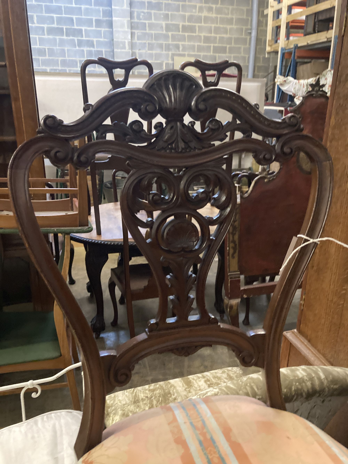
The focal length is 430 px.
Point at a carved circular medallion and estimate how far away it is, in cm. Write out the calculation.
Location: (180, 235)
Endpoints: (162, 233), (199, 237)
Size in the image = sqrt((199 - 162)^2 + (237 - 233)^2) = 37 px
Actual size ≈ 5.9 cm
Distance from the camera = focal length * actual size / size in the image = 430 * 5.9 / 37 = 68.6 cm
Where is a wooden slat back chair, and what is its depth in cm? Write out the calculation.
Location: (173, 231)
Endpoints: (143, 460), (187, 75)
Size in the image = sqrt((187 - 143)^2 + (460 - 75)^2) = 388 px
Actual size ≈ 59.3 cm
Distance from the camera = focal length * actual size / size in the image = 430 * 59.3 / 388 = 65.7 cm
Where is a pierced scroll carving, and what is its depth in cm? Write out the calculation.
Location: (173, 111)
Endpoints: (45, 116), (298, 118)
Size in the image = sqrt((298 - 45)^2 + (118 - 116)^2) = 253 px
Actual size ≈ 36.3 cm
Distance from the camera = focal length * actual size / size in the image = 430 * 36.3 / 253 = 61.7 cm
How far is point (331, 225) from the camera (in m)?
0.940
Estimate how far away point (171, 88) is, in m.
0.612
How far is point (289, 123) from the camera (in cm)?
64.6
